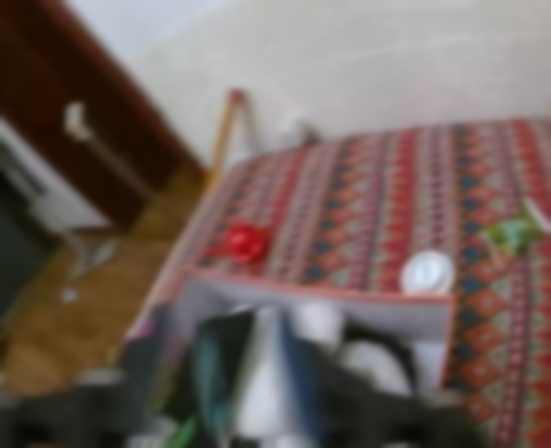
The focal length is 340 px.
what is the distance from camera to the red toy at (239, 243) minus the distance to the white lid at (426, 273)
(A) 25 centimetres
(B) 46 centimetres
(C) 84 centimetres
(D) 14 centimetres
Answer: (D)
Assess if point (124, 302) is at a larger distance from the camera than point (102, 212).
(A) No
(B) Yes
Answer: (A)
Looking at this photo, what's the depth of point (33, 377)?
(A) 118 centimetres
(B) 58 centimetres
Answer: (A)
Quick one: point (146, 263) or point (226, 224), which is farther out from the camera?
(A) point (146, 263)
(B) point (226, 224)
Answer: (A)
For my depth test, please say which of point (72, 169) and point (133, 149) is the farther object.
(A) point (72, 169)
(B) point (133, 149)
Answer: (B)
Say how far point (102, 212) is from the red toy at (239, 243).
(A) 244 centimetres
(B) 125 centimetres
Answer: (B)
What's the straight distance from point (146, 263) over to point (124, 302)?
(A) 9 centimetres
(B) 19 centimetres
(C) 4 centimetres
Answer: (B)
